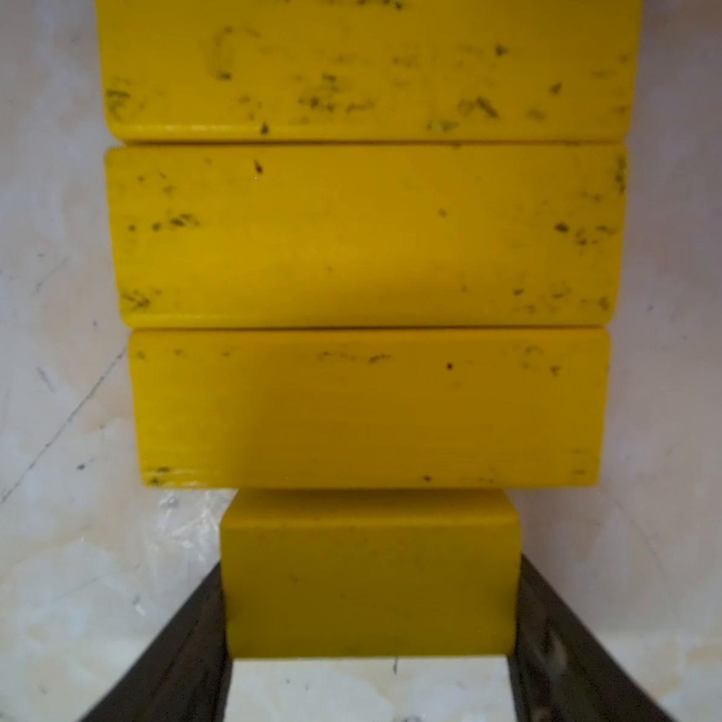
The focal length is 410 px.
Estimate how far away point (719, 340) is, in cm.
9.3
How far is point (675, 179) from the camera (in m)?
0.088
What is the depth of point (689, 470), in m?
0.097
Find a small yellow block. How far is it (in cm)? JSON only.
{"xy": [215, 68], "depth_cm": 6.8}
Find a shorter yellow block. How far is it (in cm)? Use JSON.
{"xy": [352, 573], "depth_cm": 8.3}
